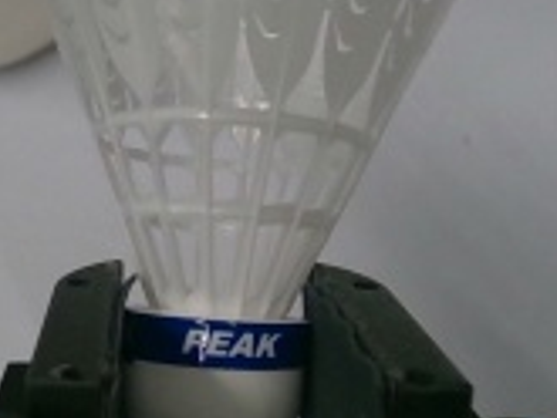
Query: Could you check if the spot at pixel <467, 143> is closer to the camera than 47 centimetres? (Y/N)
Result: Y
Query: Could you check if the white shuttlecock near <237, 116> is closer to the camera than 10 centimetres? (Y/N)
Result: Y
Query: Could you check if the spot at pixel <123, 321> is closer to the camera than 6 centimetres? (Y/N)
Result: N
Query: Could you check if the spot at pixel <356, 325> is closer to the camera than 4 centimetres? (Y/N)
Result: N
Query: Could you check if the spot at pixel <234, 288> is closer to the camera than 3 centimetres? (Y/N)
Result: N
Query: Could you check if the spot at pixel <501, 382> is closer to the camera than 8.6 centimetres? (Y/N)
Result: N
